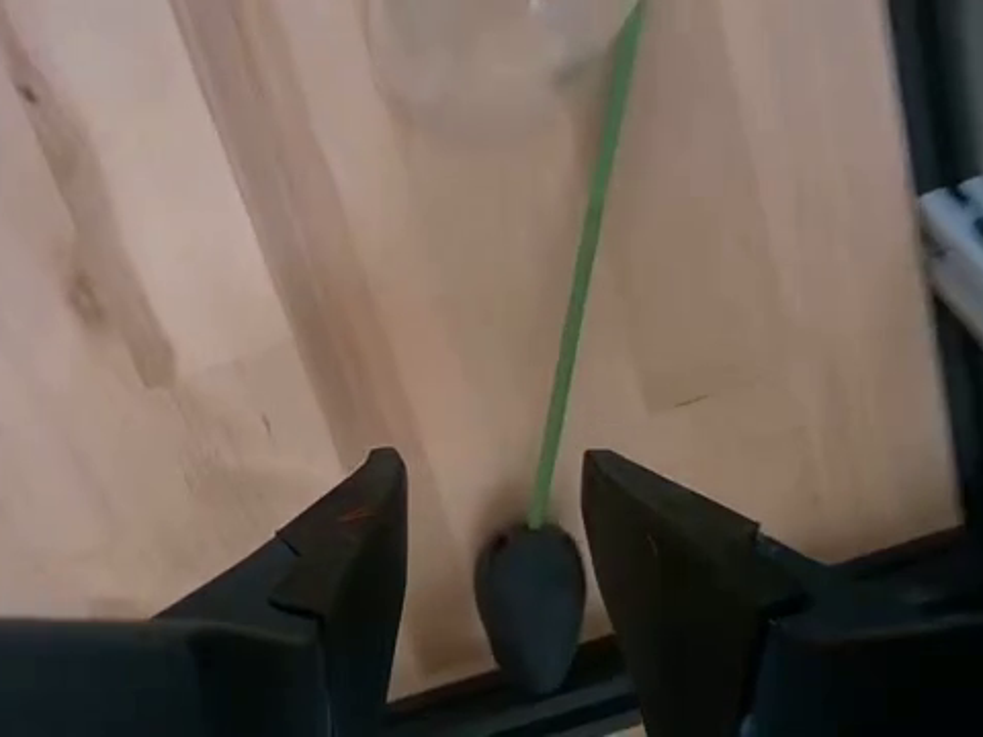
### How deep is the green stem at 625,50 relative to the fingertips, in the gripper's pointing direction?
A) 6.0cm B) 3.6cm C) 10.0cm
C

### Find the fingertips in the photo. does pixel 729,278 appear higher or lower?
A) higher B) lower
A

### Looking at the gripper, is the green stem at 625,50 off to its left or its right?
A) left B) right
B

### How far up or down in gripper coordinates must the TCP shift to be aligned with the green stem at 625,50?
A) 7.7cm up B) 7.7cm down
A

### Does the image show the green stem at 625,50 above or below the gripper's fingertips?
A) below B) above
B

